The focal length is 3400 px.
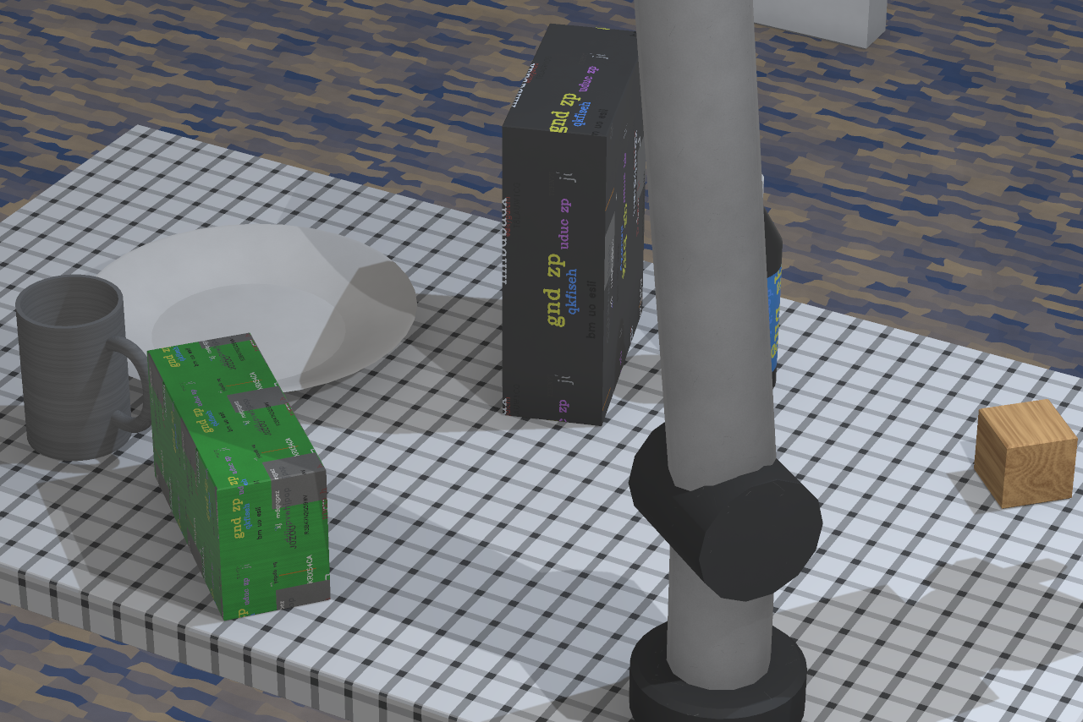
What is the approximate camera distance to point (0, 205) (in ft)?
12.744

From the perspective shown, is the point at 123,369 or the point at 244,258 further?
the point at 244,258

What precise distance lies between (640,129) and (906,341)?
0.238 metres

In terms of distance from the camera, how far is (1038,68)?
4.194 m

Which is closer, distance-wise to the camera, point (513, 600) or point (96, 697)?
point (513, 600)

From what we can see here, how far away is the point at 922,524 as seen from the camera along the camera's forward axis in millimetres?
2107

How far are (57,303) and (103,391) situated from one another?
7.2cm

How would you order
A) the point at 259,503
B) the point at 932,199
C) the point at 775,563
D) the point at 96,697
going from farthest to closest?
the point at 932,199 → the point at 96,697 → the point at 259,503 → the point at 775,563

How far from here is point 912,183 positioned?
3.940m

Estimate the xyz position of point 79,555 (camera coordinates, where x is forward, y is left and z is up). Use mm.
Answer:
(2074, 282, -119)

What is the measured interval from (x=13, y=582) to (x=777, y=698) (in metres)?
0.487

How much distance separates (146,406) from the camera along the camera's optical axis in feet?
6.993

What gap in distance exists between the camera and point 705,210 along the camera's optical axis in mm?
1733

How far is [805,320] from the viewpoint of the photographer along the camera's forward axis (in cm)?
231.7

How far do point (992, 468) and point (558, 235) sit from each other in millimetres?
309

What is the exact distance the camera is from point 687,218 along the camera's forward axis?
5.702 ft

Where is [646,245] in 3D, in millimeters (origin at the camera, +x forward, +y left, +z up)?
(3811, -118, 130)
